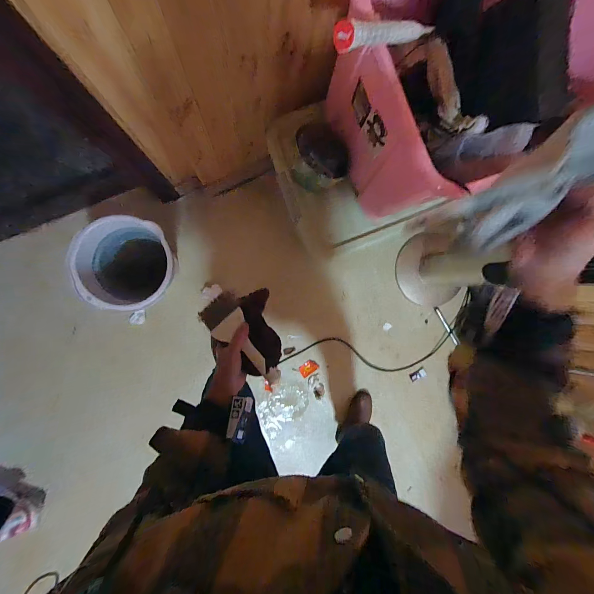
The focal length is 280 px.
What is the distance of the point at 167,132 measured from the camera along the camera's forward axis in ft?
2.242

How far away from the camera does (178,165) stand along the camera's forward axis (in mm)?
837

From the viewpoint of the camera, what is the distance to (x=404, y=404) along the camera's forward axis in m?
1.201

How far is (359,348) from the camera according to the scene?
1.220 meters

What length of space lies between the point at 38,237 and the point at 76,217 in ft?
0.554

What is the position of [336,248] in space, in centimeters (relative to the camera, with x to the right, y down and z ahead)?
(12.0, -14.9, 84.4)

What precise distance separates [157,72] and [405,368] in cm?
124.1

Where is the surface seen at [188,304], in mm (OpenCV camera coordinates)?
(-480, 33, 1224)

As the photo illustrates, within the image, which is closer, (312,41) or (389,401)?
(312,41)

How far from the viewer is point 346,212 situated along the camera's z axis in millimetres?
787

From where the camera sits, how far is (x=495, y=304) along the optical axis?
0.282 meters

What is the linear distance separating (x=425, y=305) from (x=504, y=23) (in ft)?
2.951

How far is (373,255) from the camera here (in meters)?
1.175

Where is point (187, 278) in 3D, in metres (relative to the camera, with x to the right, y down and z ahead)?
(-0.478, -0.080, 1.204)

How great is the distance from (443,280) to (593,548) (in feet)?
3.606

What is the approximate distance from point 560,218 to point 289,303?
36.37 inches

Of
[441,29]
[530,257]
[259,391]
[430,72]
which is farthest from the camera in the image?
[259,391]

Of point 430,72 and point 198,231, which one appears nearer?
point 430,72

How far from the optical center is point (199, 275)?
48.66 inches

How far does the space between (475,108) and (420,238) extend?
0.611m

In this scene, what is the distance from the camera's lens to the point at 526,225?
0.266m

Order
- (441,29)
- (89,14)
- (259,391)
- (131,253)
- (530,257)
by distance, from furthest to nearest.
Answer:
1. (259,391)
2. (131,253)
3. (441,29)
4. (89,14)
5. (530,257)
